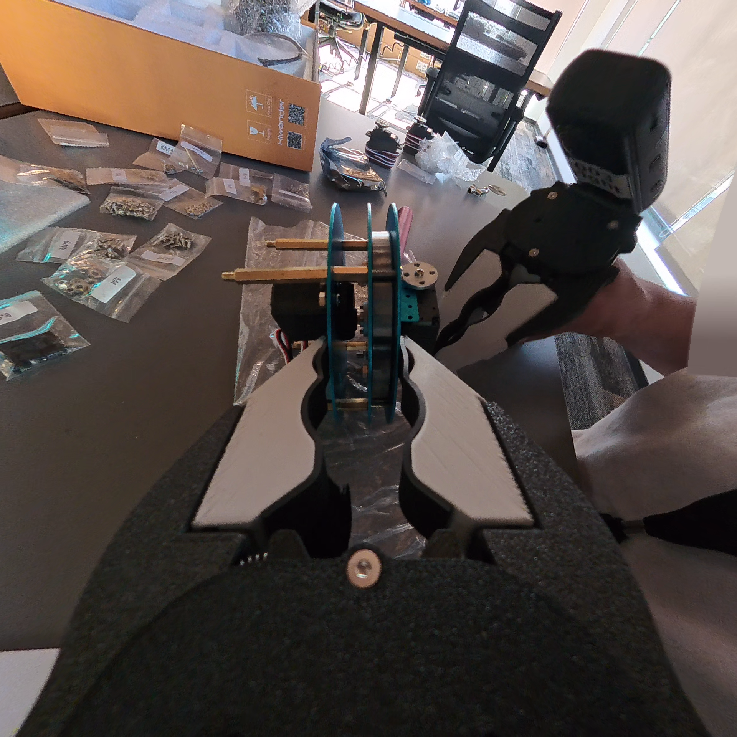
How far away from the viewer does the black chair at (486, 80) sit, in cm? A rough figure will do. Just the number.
166
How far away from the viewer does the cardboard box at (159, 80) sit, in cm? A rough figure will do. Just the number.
30
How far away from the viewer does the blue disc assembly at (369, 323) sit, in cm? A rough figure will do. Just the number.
13
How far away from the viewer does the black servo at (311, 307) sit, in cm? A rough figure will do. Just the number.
14
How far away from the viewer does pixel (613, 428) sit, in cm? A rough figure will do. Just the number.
25
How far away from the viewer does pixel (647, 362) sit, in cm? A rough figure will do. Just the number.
27
